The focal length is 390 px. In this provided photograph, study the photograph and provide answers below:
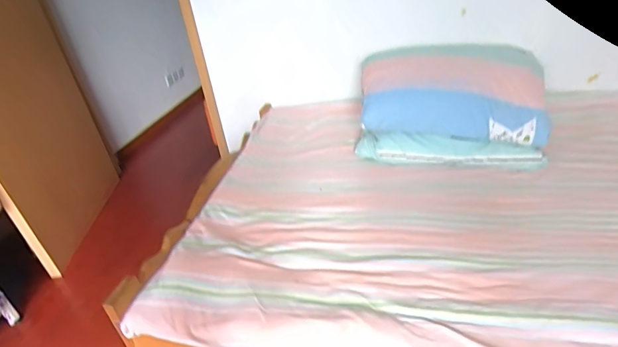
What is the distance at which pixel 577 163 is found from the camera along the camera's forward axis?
1.328m

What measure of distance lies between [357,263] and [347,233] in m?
0.153

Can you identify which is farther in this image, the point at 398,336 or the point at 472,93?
the point at 472,93

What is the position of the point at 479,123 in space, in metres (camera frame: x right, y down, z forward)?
(0.572, -0.168, 1.296)

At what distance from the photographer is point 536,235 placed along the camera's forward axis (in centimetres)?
109.2

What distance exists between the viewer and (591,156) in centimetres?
134.3

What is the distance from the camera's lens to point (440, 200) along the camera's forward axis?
1.271 meters

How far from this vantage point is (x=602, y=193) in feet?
3.989

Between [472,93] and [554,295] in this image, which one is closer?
[554,295]

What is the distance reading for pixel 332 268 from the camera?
40.44 inches

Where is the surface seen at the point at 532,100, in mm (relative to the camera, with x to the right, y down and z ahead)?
(780, -255, 1344)

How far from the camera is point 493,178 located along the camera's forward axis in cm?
134.2

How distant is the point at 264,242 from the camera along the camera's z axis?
3.783 feet

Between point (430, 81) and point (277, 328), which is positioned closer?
point (277, 328)

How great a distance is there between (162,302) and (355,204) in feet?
2.155

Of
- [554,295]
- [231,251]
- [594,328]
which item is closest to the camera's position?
[594,328]

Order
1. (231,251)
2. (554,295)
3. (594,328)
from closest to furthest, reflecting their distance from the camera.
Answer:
1. (594,328)
2. (554,295)
3. (231,251)

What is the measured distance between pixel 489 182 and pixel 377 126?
430mm

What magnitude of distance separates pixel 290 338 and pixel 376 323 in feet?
0.639

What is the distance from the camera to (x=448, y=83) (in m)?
1.256

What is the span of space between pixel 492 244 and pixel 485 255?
5.4cm

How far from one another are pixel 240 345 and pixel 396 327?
355mm

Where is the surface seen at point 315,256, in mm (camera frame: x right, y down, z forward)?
(19, 233, 1077)
